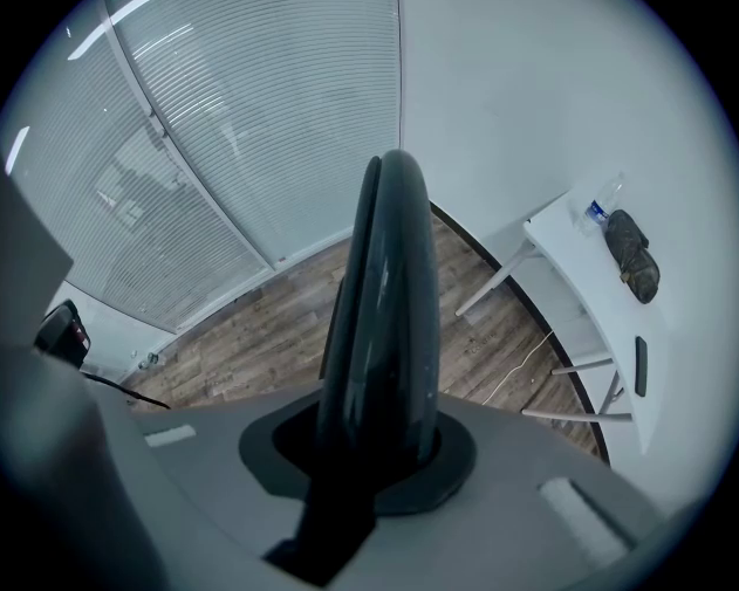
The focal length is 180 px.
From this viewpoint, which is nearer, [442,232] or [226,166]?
[226,166]

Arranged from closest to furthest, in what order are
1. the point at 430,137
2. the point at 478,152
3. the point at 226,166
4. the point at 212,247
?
the point at 226,166 → the point at 478,152 → the point at 212,247 → the point at 430,137

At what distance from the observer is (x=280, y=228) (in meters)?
1.007

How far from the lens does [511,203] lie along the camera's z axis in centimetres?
77.7

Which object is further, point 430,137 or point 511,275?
point 511,275

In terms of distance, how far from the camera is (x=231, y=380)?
94.1cm

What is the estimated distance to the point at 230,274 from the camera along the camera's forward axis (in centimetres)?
104.2

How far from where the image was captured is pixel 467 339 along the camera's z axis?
0.998 meters

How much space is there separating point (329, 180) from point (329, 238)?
17.60 inches

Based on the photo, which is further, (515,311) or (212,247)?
(515,311)

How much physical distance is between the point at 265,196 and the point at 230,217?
0.226 meters

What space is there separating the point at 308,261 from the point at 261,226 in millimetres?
440

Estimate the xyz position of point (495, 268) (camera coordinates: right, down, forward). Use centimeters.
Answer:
(93.9, -19.7, 115.0)

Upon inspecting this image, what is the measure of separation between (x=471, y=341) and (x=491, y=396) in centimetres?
35.8

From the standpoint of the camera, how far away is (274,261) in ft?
3.860

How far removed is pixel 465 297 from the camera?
1111mm

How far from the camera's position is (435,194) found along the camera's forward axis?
4.182 ft

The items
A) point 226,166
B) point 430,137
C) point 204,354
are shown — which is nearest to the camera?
point 226,166

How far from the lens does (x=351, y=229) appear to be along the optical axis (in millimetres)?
1339

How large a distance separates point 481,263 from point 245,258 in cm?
169.9

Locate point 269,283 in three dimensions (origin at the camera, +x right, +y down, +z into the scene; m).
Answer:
(-0.753, -0.088, 1.227)

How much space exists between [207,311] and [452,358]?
71.19 inches

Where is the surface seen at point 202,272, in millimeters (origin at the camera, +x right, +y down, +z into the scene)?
(-1095, -151, 886)
